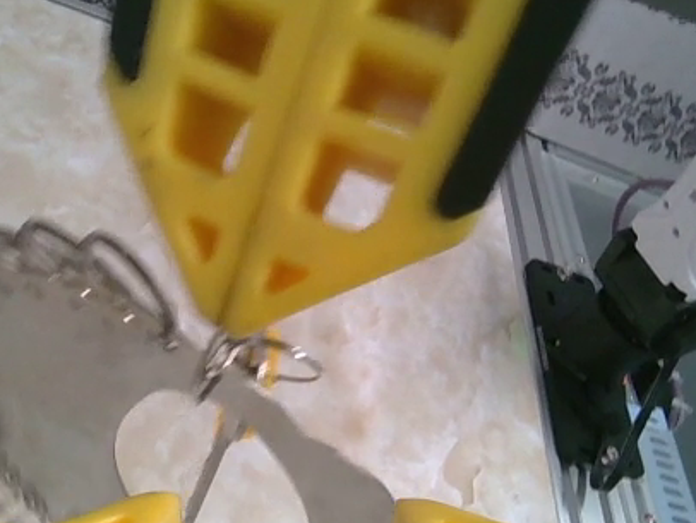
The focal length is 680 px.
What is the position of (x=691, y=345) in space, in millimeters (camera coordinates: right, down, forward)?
(234, 58, 482)

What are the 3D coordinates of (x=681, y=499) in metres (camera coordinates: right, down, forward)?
(0.251, 0.181, 0.527)

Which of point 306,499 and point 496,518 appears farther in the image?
point 496,518

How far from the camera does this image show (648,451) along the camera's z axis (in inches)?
21.51

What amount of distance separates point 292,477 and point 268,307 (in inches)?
13.19

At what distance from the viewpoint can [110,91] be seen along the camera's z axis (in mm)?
84

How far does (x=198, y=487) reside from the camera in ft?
1.216

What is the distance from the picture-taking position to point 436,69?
0.075 meters

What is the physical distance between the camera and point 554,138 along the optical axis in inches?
31.35

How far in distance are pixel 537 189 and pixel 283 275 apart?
0.673 meters

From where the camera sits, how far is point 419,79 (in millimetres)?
78

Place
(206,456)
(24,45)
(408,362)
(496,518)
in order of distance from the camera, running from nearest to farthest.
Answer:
(206,456) → (496,518) → (408,362) → (24,45)

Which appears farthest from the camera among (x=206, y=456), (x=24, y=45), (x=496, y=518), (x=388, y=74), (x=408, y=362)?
(x=24, y=45)

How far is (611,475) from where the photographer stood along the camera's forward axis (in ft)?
1.630

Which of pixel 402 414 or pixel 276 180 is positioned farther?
pixel 402 414

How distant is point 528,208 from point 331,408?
35.1cm

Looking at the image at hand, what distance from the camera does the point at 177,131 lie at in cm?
8.7

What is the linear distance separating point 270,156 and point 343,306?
425 mm

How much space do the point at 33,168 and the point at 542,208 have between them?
486 mm

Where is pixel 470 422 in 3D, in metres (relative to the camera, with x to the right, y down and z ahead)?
(0.086, 0.115, 0.487)

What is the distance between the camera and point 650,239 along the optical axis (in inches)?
18.56

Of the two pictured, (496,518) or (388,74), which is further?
(496,518)
